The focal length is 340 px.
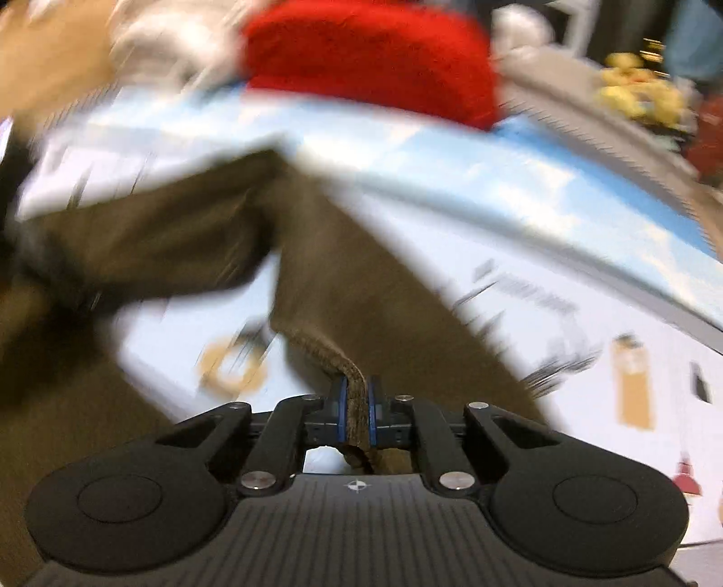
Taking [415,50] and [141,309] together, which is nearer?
[141,309]

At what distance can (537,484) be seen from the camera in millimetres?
52

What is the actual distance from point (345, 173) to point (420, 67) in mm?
299

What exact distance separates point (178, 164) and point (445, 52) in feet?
1.728

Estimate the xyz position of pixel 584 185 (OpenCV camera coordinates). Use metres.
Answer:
(0.488, -0.256, 0.581)

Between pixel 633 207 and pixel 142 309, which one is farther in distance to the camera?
pixel 633 207

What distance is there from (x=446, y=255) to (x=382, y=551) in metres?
0.388

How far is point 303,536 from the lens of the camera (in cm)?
4.4

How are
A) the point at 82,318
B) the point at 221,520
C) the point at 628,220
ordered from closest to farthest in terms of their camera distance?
1. the point at 221,520
2. the point at 82,318
3. the point at 628,220

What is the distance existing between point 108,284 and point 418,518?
0.375m

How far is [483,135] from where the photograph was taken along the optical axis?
2.046 feet

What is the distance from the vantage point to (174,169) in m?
0.467

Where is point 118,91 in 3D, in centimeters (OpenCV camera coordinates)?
(-82.5, -73.0, 76.3)

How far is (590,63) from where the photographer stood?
1167mm

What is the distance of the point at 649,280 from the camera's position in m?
0.422

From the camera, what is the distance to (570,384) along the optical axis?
303 mm

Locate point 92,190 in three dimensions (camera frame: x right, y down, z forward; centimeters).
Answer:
(-45.8, -19.5, 42.4)

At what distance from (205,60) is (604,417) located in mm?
1019

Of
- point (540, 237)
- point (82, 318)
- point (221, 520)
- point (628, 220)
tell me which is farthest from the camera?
point (628, 220)

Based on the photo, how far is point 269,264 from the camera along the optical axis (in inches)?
14.06

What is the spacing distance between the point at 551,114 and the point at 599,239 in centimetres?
70.9

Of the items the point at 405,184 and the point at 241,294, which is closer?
the point at 241,294

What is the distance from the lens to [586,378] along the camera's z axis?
0.309 meters
